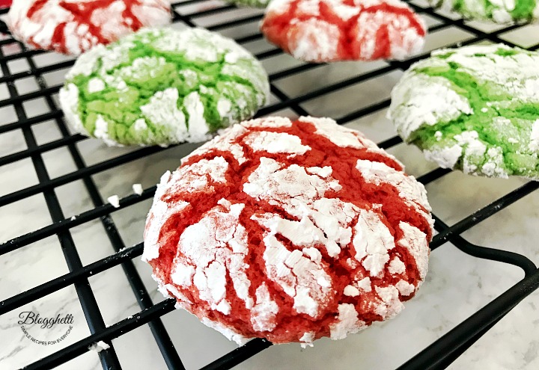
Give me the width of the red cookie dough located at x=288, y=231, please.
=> 6.0 cm
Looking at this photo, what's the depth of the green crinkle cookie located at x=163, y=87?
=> 18.5 cm
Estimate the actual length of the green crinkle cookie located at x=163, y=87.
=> 5.7 cm
